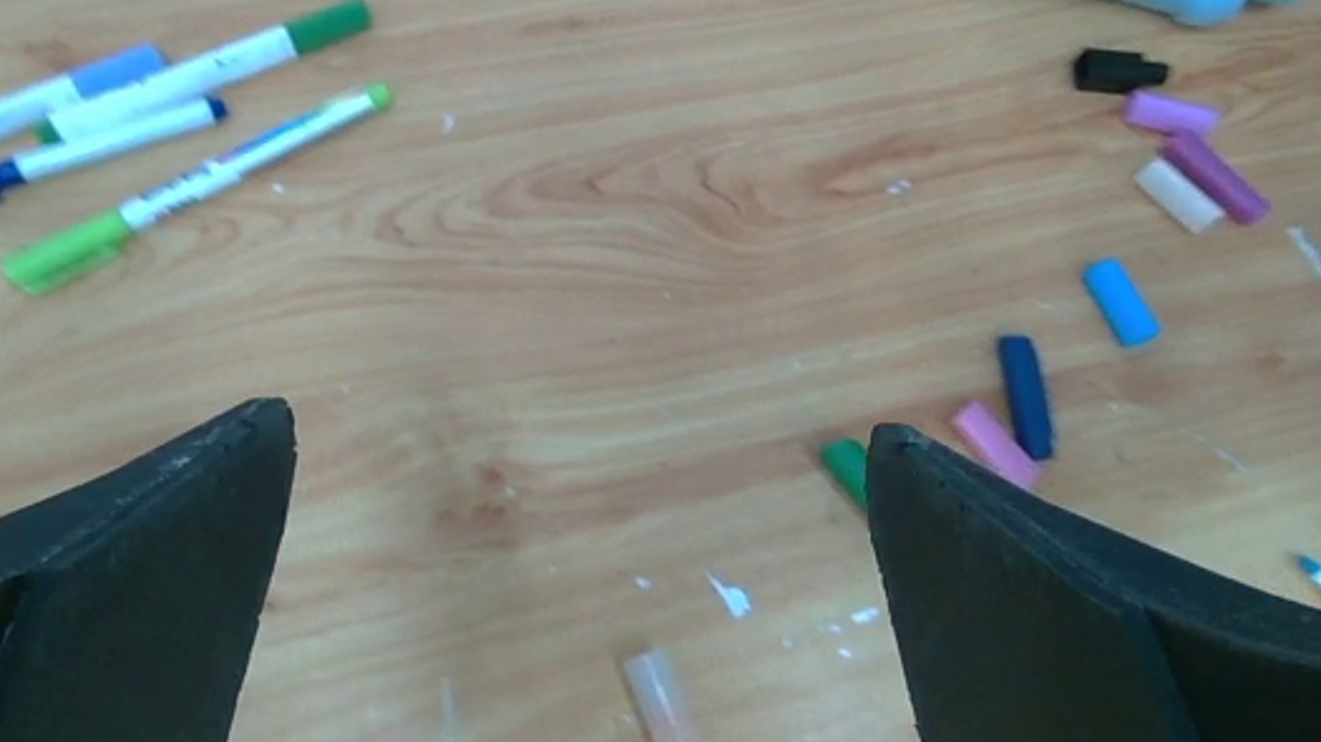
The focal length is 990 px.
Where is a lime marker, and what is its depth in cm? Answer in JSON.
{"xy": [89, 242], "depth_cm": 32.6}
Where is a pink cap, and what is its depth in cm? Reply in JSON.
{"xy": [982, 431], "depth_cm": 31.9}
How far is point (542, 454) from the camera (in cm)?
32.0
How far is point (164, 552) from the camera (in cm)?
10.5
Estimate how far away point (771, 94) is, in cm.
36.9
